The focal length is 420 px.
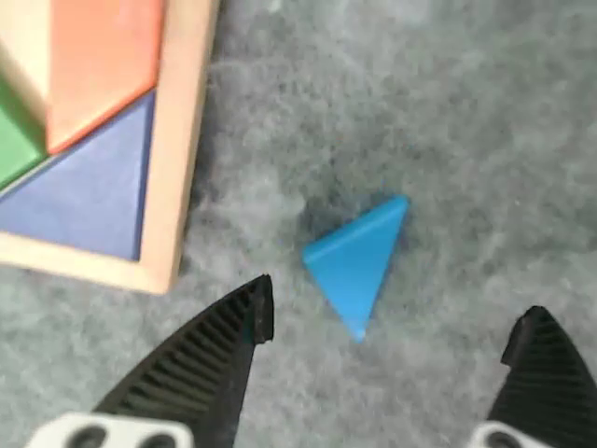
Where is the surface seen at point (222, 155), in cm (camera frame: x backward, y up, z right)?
(-11.8, 1.9, -2.4)

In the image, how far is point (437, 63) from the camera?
0.11m

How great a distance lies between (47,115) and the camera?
0.365 ft

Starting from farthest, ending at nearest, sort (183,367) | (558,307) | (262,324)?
(558,307)
(262,324)
(183,367)

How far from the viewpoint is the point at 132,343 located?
145 mm

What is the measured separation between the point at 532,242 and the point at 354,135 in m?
0.06

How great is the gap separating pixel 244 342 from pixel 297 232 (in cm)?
3.7

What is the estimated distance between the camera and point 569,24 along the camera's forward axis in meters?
0.10

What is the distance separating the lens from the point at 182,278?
0.13 m

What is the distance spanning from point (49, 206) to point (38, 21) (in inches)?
1.86

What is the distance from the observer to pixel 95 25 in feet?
0.32

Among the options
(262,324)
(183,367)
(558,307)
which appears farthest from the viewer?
(558,307)

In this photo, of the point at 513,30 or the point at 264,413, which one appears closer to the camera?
the point at 513,30

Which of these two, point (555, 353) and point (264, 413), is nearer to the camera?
point (555, 353)

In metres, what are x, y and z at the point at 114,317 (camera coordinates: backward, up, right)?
(-0.141, -0.031, -0.064)

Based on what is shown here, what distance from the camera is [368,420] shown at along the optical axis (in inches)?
6.19

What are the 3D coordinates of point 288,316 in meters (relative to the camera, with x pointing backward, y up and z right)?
(-0.140, -0.031, -0.006)

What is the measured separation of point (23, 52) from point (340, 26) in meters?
0.08

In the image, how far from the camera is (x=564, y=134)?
11.4 cm

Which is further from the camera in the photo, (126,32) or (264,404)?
(264,404)

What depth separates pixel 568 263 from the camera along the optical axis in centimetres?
12.9
